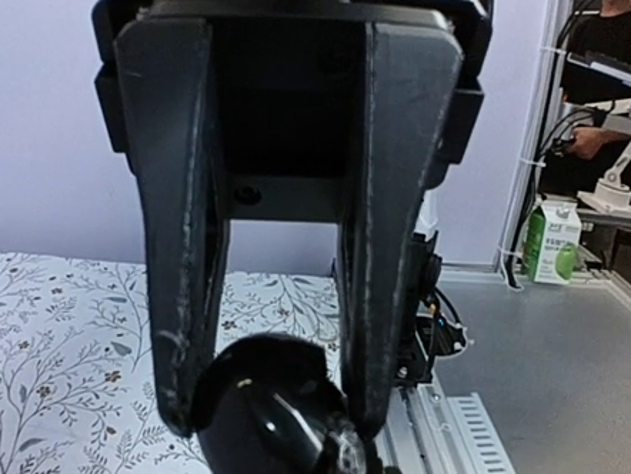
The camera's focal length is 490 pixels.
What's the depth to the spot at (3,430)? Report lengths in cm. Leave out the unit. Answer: 36.3
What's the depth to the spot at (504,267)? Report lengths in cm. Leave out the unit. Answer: 78.3
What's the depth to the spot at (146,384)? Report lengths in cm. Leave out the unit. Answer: 46.1
